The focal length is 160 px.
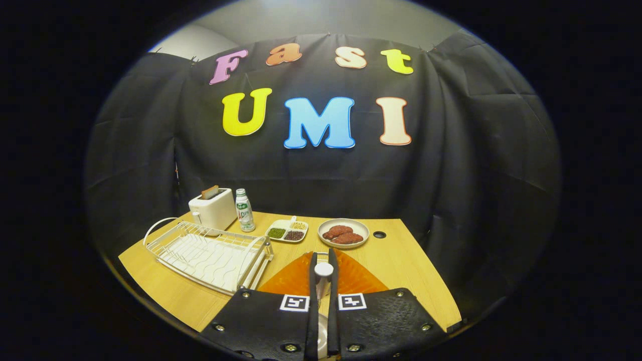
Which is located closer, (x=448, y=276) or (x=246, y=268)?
(x=246, y=268)

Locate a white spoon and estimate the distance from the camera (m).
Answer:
(323, 275), 0.097 m

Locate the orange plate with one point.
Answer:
(351, 278)

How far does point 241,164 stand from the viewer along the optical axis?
31.38 inches

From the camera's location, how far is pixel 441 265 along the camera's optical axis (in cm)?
67.1

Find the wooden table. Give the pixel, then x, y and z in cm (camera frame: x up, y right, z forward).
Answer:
(402, 260), at (-27.0, 24.1, 43.4)

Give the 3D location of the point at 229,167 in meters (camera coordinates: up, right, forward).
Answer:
(0.126, -0.533, 0.794)

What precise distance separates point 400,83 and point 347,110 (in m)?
0.38

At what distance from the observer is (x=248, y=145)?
2.531ft

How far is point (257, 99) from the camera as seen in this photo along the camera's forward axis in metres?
0.70

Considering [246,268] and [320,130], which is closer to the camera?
[246,268]

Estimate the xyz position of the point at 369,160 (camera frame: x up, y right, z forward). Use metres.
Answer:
(0.149, 0.215, 0.782)

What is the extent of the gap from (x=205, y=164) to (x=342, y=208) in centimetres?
84.6

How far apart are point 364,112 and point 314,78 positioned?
13.57 inches

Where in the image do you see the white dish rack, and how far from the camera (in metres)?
[210,253], 0.412 metres

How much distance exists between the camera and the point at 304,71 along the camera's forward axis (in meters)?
0.67

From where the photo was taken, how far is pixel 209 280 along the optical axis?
11.44 inches

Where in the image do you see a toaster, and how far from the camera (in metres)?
(213, 208), 0.512 metres

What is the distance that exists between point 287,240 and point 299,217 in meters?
0.24

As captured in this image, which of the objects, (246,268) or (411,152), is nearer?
(246,268)

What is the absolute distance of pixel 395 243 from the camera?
54.1cm

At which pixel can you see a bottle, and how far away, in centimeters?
(244, 210), 57.4 centimeters

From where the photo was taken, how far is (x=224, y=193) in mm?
606
